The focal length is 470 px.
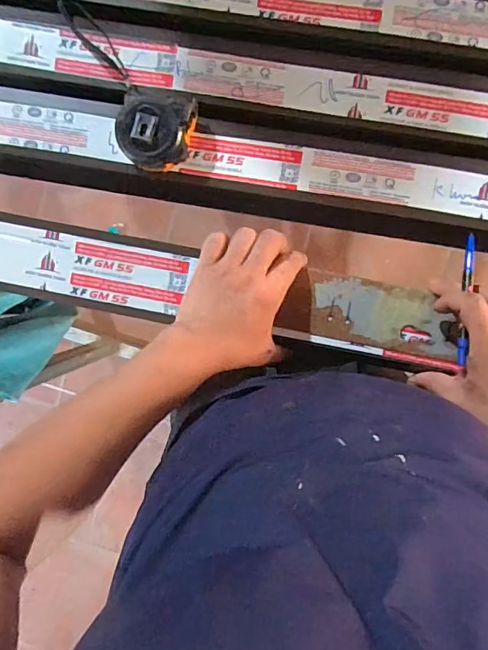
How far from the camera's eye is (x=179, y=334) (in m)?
0.45

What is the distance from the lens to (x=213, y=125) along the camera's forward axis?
19.46 inches

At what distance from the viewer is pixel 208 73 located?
0.49 metres

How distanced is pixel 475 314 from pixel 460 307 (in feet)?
0.05

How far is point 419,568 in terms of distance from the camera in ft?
0.75

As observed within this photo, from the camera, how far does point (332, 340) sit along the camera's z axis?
508 mm

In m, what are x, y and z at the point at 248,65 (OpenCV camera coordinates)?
(0.005, -0.271, 0.484)

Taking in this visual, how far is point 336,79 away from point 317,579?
45.8 centimetres

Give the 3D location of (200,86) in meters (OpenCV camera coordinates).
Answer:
(-0.046, -0.253, 0.492)

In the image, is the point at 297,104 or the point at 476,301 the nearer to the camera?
the point at 476,301

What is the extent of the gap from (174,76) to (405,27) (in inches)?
9.59

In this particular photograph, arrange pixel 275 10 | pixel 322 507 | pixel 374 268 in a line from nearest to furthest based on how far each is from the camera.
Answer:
pixel 322 507 → pixel 275 10 → pixel 374 268

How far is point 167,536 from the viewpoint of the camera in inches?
11.33

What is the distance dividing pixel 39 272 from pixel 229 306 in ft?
0.77

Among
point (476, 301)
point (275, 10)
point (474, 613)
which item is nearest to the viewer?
point (474, 613)

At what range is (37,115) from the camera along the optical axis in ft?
1.68

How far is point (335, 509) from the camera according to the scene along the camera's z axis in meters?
0.25

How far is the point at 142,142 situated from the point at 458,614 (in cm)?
45.1

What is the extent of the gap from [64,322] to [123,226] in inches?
26.27

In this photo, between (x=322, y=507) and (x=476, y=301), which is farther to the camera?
(x=476, y=301)

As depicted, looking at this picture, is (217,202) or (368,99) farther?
(217,202)

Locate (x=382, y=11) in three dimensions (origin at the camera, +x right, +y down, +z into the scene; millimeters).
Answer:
(142, -320, 469)

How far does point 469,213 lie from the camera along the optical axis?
48.1 centimetres
